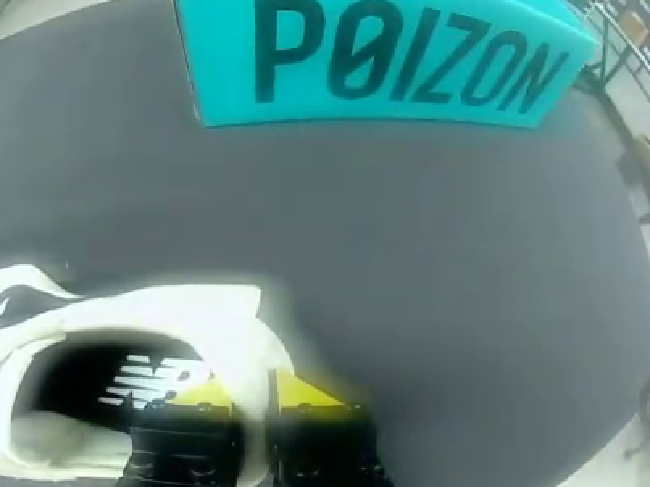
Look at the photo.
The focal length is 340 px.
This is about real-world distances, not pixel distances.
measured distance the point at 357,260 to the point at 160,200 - 15.9 centimetres
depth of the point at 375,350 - 23.3 centimetres
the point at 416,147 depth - 30.7 centimetres
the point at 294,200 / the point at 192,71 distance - 12.7 centimetres
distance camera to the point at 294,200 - 26.3 centimetres
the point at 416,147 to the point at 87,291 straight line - 30.8 centimetres
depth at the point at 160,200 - 24.4 centimetres
